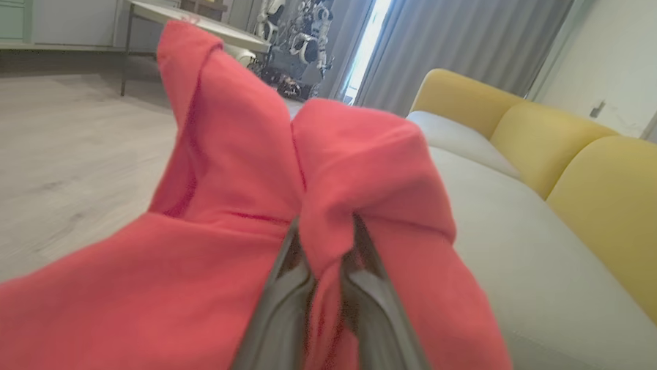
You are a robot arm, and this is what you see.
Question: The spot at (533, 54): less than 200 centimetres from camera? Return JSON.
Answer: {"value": false}

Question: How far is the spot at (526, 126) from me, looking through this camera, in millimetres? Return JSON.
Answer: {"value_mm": 2021}

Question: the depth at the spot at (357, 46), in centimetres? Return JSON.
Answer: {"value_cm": 354.4}

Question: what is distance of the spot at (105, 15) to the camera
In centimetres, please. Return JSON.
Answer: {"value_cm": 192.6}

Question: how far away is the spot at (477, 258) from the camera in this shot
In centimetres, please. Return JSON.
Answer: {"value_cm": 65.3}

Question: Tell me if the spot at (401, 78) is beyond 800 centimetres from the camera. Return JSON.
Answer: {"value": false}

